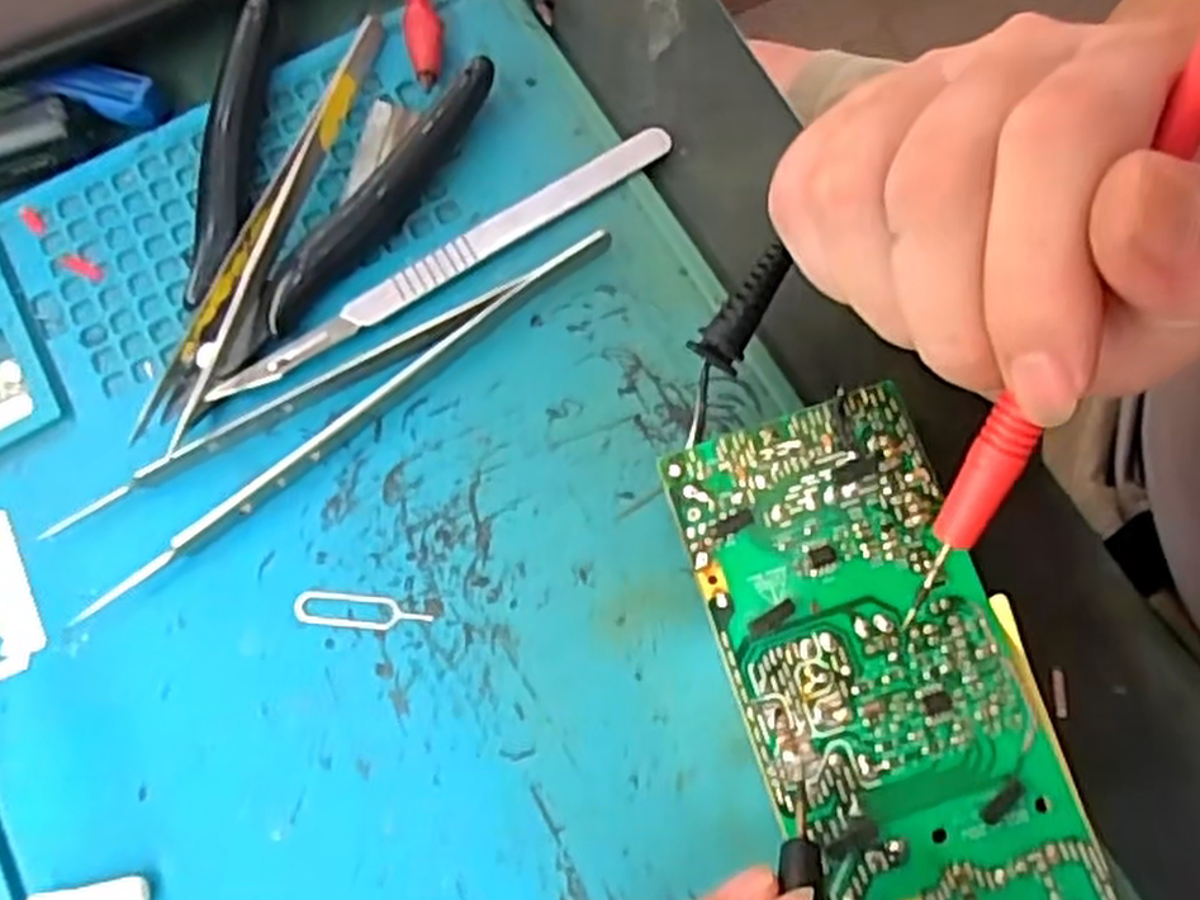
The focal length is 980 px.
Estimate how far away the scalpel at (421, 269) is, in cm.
25.6
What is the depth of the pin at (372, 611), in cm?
23.2
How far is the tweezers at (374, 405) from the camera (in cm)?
24.3
